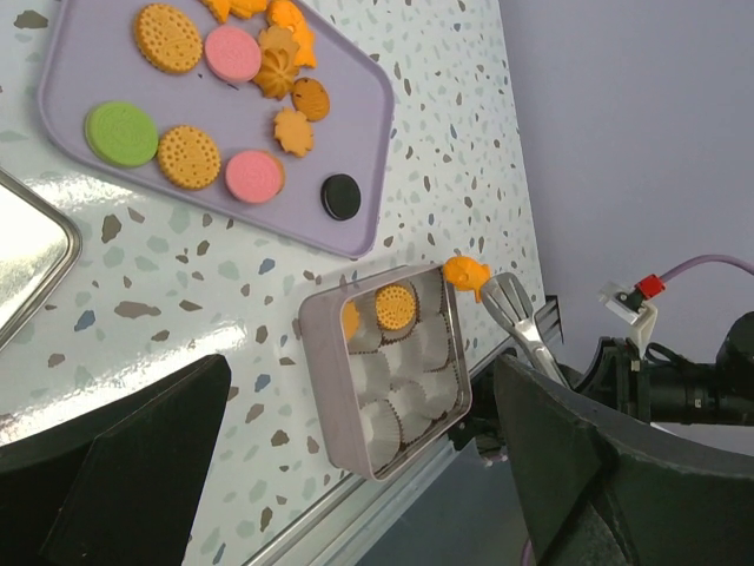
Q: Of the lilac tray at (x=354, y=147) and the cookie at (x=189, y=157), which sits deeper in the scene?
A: The lilac tray
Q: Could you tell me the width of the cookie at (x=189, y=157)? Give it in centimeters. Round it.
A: 5 centimeters
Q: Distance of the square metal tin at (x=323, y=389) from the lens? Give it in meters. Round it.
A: 0.44 meters
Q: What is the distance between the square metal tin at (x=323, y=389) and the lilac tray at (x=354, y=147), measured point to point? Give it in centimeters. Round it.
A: 25 centimeters
